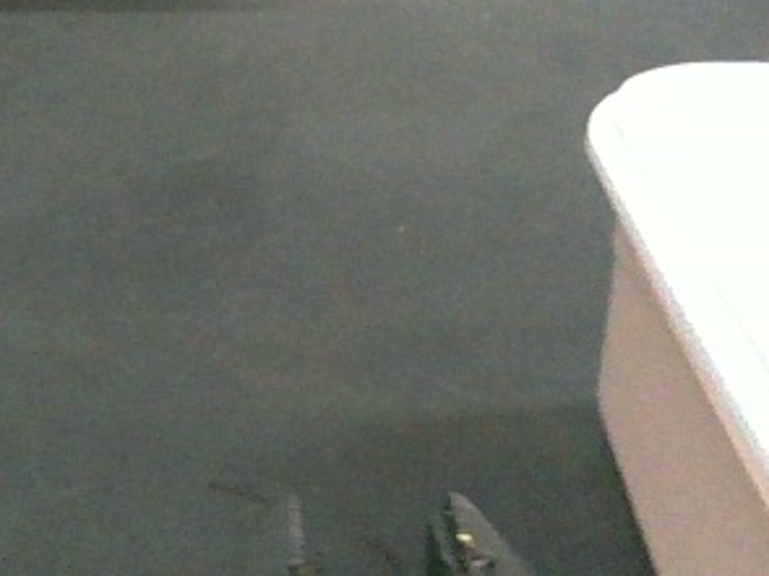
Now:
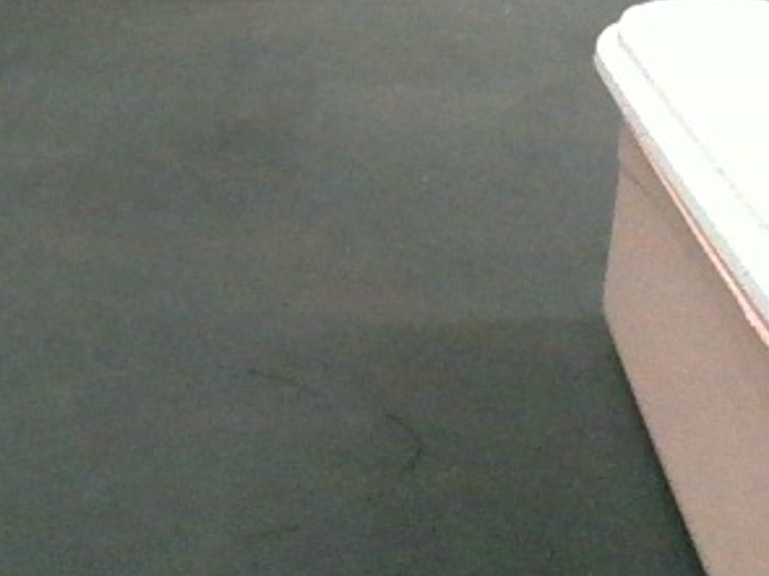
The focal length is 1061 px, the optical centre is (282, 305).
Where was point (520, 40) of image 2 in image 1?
[498, 54]
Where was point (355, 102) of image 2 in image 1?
[325, 136]
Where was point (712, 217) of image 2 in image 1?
[730, 390]
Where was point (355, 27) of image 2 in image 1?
[325, 43]
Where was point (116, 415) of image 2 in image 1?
[62, 547]
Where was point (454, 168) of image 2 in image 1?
[432, 214]
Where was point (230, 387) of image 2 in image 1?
[189, 505]
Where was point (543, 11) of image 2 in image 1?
[522, 19]
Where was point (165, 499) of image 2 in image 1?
out of view
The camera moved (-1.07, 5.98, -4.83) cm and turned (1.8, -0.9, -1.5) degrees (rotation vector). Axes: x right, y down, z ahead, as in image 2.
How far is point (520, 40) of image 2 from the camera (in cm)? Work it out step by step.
Same point in image 1: (498, 54)
Lens distortion: small
With the camera's turn undone = (498, 54) rotated by (-1.8, 0.9, 1.5) degrees = (520, 94)
Disparity in y = 94 − 40 = 54 px
Pixels from centre = 94 − 305 = -211 px
Depth = (focal length × move down − pixels from centre × move ahead) ÷ disparity = (1061 × 5.98 − (-211) × (-4.83)) ÷ 54 = (6344.78 − 1019.13) ÷ 54 = 5325.65 ÷ 54 = 98.6 cm
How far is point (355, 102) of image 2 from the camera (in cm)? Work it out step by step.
Same point in image 1: (325, 136)
Lens distortion: small
With the camera's turn undone = (325, 136) rotated by (-1.8, 0.9, 1.5) degrees = (345, 171)
Disparity in y = 171 − 102 = 69 px
Pixels from centre = 171 − 305 = -134 px
Depth = (focal length × move down − pixels from centre × move ahead) ÷ disparity = (1061 × 5.98 − (-134) × (-4.83)) ÷ 69 = (6344.78 − 647.22) ÷ 69 = 5697.56 ÷ 69 = 82.6 cm
